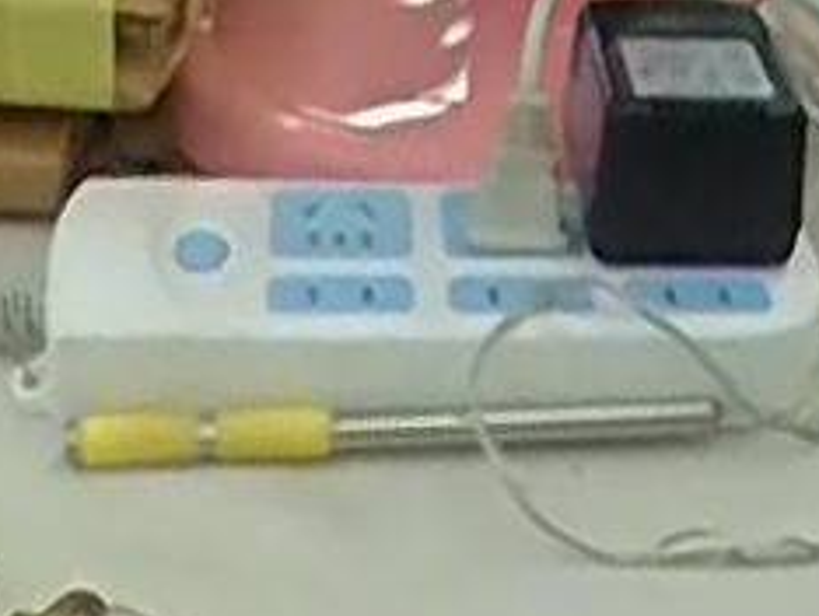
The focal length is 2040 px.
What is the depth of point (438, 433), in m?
0.460
